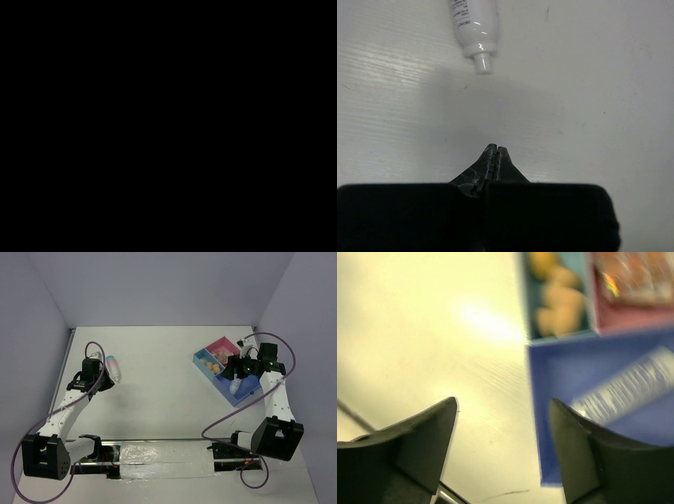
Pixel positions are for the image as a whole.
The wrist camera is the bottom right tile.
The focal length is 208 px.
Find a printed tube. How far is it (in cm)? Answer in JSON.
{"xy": [632, 391], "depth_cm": 23.4}
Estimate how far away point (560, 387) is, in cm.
29.9
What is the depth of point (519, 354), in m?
0.318
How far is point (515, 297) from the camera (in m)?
0.318
